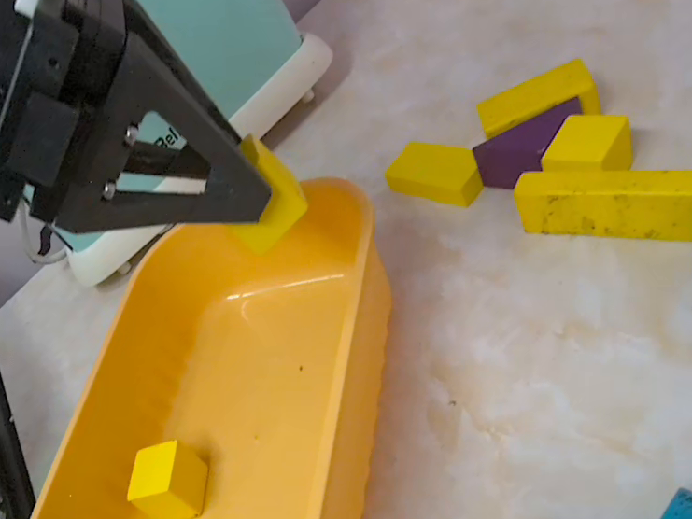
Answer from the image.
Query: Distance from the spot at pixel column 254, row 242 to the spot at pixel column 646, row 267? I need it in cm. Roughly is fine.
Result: ~19cm.
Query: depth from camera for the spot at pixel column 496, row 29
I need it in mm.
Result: ~507mm.
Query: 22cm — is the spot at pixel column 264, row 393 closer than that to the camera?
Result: No.
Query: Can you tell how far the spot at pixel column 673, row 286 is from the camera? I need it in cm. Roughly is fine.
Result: ~31cm.
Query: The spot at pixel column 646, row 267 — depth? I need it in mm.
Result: ~326mm.
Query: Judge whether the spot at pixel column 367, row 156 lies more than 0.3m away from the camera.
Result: Yes.
